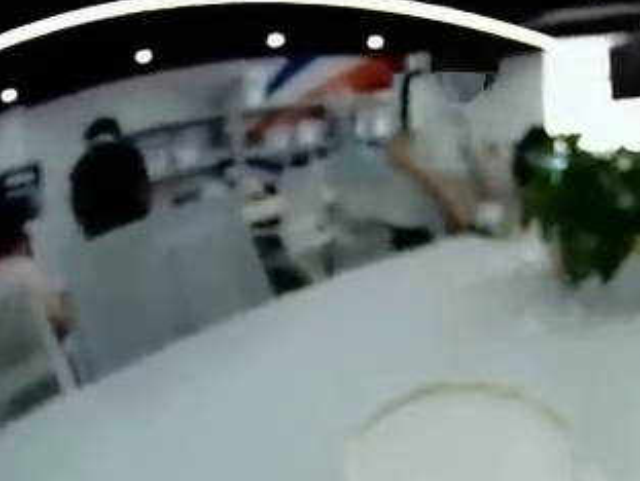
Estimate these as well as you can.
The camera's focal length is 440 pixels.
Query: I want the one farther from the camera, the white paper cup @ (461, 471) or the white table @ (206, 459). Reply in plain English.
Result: The white table is further.
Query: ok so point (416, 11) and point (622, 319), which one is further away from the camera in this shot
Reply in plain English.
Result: point (416, 11)
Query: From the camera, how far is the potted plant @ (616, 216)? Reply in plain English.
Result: Roughly 564 mm from the viewpoint.
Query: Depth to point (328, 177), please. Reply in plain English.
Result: It's roughly 2688 mm from the lens.
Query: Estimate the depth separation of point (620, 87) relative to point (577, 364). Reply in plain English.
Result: Point (620, 87) is farther by 1288 mm.
